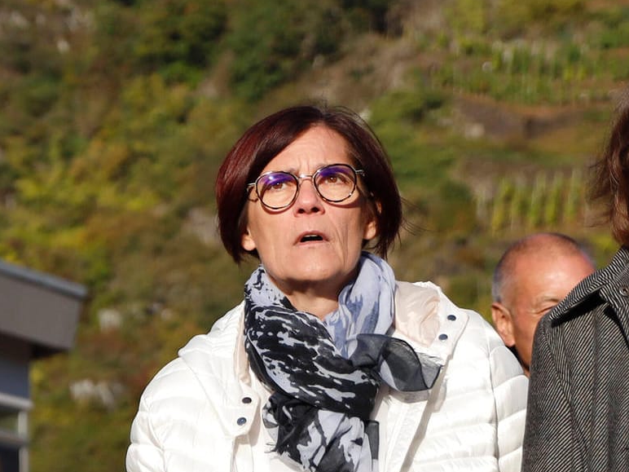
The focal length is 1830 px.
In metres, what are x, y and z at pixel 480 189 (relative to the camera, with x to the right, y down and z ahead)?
(6.53, -1.83, 72.98)

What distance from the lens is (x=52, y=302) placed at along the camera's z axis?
20.0m

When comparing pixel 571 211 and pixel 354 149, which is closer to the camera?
pixel 354 149

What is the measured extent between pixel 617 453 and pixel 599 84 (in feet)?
249

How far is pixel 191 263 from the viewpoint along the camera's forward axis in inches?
3088

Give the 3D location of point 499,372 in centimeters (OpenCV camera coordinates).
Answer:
(41, 30, 409)

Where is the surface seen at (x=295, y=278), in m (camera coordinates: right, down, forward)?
(-0.04, 0.10, 4.13)

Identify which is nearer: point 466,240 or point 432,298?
point 432,298

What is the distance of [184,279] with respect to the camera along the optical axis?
7672cm

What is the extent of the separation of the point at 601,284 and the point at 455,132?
7674 cm

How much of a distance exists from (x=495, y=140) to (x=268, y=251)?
74.5 metres

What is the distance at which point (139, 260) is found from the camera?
260ft

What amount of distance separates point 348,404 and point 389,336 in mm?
191

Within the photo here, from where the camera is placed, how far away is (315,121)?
13.9 ft

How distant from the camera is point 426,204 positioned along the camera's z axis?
2820 inches

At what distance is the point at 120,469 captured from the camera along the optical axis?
210 feet

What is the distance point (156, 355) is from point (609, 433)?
69.5 metres

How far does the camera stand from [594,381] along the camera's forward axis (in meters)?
3.69

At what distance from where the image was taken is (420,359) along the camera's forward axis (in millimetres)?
3979

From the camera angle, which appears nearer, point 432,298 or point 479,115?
point 432,298

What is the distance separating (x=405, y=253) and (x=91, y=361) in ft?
49.1
